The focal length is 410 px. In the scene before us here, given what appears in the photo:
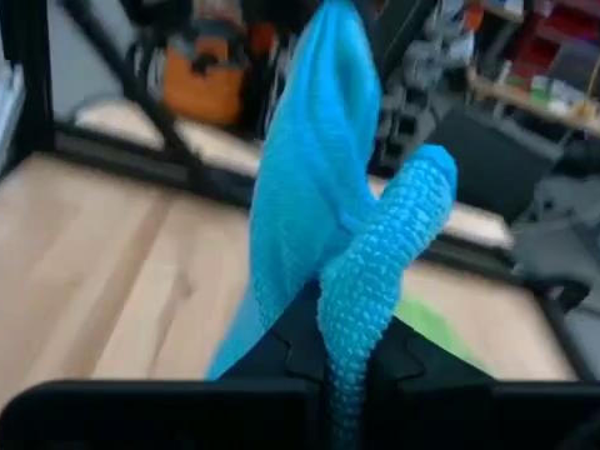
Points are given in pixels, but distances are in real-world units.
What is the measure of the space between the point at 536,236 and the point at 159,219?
2730mm

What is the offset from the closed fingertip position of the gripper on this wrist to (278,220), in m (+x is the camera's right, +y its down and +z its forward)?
(-0.013, -0.020, 0.006)

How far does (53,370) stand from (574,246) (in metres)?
3.108

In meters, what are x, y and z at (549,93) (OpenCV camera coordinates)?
(1.318, -0.699, 2.175)

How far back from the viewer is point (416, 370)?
61mm

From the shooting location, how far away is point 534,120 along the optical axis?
2.162m

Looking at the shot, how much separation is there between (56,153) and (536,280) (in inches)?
26.99

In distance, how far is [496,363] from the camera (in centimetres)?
48.3

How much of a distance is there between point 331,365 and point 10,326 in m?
0.364

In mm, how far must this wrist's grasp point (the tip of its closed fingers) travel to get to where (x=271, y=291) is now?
16

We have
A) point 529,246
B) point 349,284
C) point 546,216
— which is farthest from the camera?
point 546,216

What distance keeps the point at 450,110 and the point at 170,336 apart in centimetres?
187.9

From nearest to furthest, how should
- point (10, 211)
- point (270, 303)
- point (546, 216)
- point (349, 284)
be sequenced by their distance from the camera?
point (349, 284) → point (270, 303) → point (10, 211) → point (546, 216)

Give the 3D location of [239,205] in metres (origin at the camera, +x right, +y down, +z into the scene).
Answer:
(-0.081, -0.026, 0.538)

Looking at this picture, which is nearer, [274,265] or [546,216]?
[274,265]

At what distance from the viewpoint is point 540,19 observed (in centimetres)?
369.8

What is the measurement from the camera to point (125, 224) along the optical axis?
1.507 feet

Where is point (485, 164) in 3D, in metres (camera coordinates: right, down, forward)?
(0.840, -0.275, 1.859)

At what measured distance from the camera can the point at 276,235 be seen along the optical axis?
0.380 ft

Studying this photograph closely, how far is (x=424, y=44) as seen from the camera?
1.958 metres

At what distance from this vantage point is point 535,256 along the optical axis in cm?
242.4

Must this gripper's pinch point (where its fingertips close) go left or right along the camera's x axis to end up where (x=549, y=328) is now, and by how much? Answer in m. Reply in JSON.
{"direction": "right", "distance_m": 0.337}

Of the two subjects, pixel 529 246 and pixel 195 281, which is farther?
pixel 529 246

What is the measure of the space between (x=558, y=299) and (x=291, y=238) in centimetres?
62.3

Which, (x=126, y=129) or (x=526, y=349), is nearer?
(x=526, y=349)

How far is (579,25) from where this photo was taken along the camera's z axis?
3767 millimetres

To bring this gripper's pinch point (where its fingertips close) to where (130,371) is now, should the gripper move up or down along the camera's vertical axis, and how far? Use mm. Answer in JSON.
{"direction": "down", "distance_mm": 106}
